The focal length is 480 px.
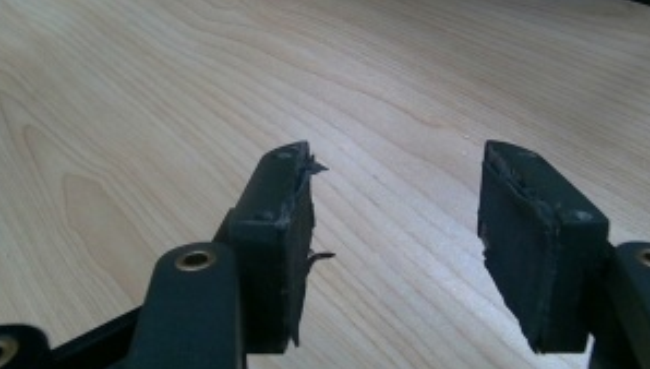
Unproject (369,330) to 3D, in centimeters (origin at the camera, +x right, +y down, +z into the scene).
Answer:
(1.6, 5.2, 17.1)

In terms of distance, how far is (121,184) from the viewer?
0.799ft

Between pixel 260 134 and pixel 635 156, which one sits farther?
pixel 260 134

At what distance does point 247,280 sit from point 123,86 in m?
0.240

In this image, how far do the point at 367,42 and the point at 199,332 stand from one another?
200 millimetres

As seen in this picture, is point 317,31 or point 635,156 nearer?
point 635,156

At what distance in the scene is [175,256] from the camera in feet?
0.241

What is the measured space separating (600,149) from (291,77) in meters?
0.145

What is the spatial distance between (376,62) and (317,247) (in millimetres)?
95

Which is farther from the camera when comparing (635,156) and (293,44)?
(293,44)

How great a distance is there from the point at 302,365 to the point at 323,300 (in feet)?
0.078

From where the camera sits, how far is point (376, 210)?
19.1cm

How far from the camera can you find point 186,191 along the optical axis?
0.228 metres

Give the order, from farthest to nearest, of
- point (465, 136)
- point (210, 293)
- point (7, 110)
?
point (7, 110) → point (465, 136) → point (210, 293)

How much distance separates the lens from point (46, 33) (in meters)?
0.334

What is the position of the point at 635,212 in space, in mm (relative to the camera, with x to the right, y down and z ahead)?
(108, 10, 158)

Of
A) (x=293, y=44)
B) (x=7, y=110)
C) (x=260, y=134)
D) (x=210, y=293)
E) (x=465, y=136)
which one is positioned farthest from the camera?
(x=7, y=110)

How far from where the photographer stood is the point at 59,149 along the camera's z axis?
272 mm

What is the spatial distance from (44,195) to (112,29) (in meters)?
0.119

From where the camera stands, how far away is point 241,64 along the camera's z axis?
0.842 feet

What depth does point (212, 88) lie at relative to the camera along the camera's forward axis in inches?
10.02

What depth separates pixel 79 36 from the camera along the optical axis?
31.9 centimetres

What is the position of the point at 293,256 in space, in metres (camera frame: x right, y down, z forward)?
(-0.005, 0.012, 0.079)
